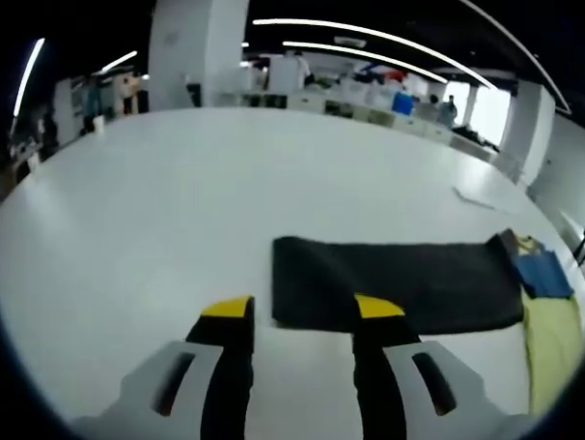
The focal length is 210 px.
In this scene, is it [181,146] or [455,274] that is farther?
[181,146]

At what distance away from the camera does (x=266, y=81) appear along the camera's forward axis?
186.8cm

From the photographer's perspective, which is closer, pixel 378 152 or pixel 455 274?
pixel 455 274

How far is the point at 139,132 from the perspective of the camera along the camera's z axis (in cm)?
51.2

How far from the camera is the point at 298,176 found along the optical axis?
300 mm

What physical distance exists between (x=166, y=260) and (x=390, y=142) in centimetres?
64.0

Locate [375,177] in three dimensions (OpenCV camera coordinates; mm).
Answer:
(142, -72, 327)

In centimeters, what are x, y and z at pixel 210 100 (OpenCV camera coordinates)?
(-99.2, -141.2, 200.5)

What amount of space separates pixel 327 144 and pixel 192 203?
33.0cm

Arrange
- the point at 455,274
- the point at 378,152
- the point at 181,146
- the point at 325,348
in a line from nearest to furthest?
the point at 325,348 < the point at 455,274 < the point at 181,146 < the point at 378,152

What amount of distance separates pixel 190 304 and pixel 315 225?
0.468 ft

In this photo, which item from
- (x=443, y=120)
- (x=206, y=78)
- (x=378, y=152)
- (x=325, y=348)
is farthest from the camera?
(x=443, y=120)

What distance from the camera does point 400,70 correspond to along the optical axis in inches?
163.92

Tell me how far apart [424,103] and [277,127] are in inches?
172.90

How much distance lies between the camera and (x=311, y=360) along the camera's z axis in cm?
10.9

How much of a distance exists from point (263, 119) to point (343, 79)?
5.632 ft

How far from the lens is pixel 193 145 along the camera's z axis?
392 mm

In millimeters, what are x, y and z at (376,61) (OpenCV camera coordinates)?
(2440, -4628, 4287)

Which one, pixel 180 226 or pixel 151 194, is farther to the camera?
pixel 151 194

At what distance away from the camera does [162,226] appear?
7.55 inches

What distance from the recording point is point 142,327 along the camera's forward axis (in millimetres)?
106

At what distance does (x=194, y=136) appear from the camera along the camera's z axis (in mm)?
443

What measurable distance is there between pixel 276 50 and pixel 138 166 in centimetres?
632.4
